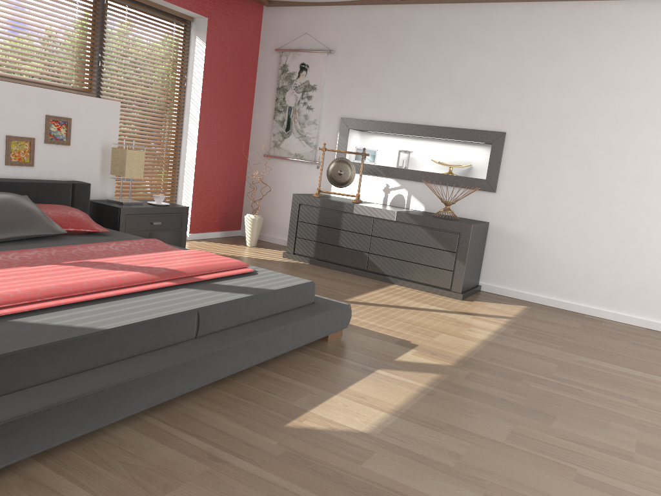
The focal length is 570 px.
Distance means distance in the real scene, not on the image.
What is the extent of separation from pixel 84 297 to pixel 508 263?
3639 mm

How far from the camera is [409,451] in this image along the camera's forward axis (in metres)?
2.03

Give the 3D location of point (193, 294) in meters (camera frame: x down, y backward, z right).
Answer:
(0.21, -2.54, -0.61)

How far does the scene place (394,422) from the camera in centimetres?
224

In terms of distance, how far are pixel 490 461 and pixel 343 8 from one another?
15.2 feet

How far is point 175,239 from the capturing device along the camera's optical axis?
4847 mm

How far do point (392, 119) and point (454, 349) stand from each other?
8.97ft

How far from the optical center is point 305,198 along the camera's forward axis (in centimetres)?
521

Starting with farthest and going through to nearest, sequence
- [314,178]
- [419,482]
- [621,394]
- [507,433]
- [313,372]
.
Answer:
1. [314,178]
2. [621,394]
3. [313,372]
4. [507,433]
5. [419,482]

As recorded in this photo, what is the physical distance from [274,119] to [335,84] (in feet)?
2.57

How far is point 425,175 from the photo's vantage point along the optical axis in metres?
5.19

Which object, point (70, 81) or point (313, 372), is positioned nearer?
point (313, 372)

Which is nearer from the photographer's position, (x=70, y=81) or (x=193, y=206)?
(x=70, y=81)

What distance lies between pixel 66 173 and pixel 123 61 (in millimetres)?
1195

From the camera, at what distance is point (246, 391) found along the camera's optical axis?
2354mm

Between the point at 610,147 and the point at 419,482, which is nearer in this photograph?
the point at 419,482

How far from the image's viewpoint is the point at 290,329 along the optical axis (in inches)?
106

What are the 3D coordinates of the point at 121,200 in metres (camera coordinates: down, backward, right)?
(-0.37, -4.47, -1.64)

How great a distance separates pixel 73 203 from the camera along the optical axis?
4148 millimetres

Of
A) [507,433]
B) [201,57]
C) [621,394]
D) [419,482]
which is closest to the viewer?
[419,482]

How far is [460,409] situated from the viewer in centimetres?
244

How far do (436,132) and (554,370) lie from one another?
2631 mm

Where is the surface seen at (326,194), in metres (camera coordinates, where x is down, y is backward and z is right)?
(-0.54, -5.75, -0.04)
